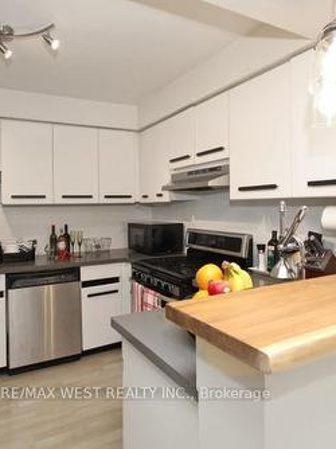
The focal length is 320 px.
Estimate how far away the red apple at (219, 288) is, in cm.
107.3
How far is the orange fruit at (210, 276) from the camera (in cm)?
126.0
